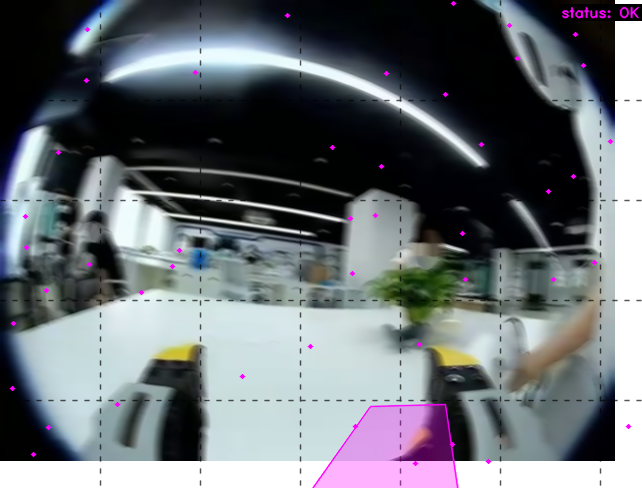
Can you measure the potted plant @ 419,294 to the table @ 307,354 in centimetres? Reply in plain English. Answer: The table @ 307,354 lies at a distance from the potted plant @ 419,294 of about 44 cm.
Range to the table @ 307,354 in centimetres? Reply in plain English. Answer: The picture puts the table @ 307,354 at a depth of 52 cm.
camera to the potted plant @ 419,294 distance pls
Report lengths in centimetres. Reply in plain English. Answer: The scene depth at the potted plant @ 419,294 is 66 cm.
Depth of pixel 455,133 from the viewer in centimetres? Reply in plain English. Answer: From where the picture was taken, pixel 455,133 is about 135 cm away.
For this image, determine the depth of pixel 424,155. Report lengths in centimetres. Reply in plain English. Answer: Along the camera's viewing axis, pixel 424,155 is 223 cm out.
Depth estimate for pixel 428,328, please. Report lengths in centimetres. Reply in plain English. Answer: The distance from the camera to pixel 428,328 is 60 cm.
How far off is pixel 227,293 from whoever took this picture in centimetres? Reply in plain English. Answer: The distance between the camera and pixel 227,293 comes out to 213 cm.
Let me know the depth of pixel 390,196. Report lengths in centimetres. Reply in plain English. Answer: The camera is separated from pixel 390,196 by 345 cm.
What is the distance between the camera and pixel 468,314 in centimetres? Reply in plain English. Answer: Pixel 468,314 appears at a camera distance of 110 cm.
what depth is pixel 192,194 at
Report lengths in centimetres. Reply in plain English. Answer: Measured from the camera, pixel 192,194 is 427 cm away.
